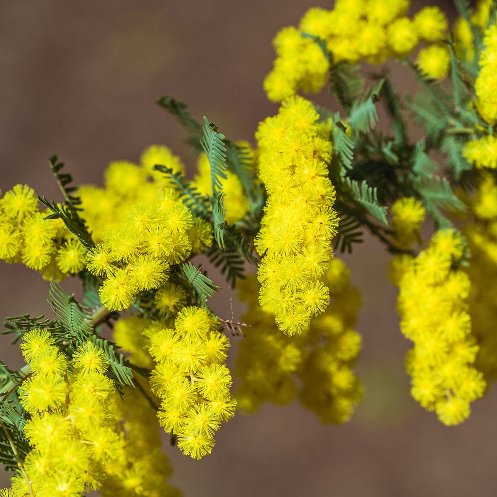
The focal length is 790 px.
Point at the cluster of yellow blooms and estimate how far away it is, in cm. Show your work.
Pixel: (294, 214)
Opposite edges: (292, 333), (296, 97)
Apparent span = √((296 − 292)² + (333 − 97)²) = 236 px
Real span ≈ 4.7 cm
Distance = focal length × real span / apparent span = 790 × 4.7 / 236 = 15.7 cm
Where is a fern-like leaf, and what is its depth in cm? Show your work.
Pixel: (216, 175)
Opposite edges: (204, 116), (222, 248)
Apparent span = √((222 − 204)² + (248 − 116)²) = 133 px
Real span ≈ 2.7 cm
Distance = focal length × real span / apparent span = 790 × 2.7 / 133 = 16.0 cm
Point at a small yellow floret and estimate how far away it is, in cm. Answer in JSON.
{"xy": [434, 61], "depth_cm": 19.6}
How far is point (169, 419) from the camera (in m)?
0.15
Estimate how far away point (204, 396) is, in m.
0.15
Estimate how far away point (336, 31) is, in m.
0.19
